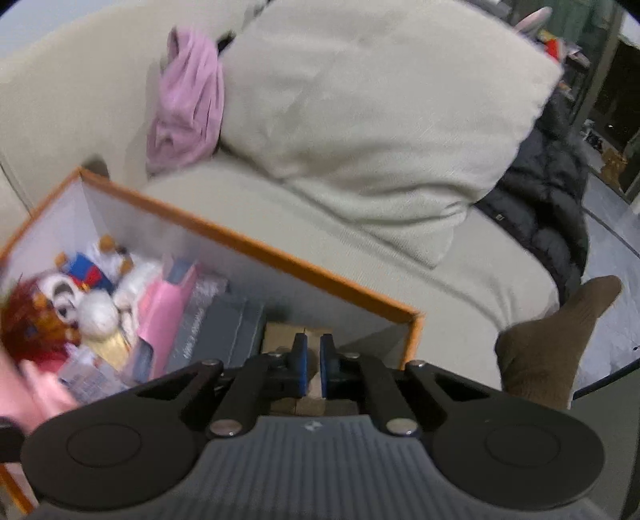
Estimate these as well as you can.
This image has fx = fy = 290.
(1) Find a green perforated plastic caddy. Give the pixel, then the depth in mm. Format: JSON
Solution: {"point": null, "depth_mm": null}
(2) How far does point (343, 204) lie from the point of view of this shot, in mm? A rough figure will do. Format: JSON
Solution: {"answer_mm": 313}
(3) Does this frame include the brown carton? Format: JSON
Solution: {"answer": true}
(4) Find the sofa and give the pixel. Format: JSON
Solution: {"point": [320, 236]}
